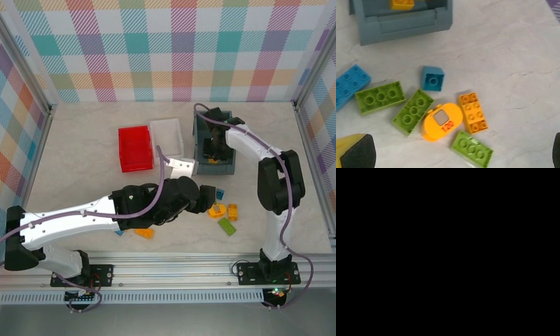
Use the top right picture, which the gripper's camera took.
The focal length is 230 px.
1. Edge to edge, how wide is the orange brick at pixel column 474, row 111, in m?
approximately 0.032 metres
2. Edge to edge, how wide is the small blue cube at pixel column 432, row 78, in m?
approximately 0.036 metres
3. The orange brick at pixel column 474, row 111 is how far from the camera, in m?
approximately 0.377 metres
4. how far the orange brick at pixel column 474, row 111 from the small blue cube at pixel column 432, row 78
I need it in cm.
approximately 8.6 centimetres
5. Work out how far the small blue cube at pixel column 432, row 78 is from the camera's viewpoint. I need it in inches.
approximately 14.7 inches
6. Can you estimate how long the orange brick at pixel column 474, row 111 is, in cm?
approximately 6.2 centimetres
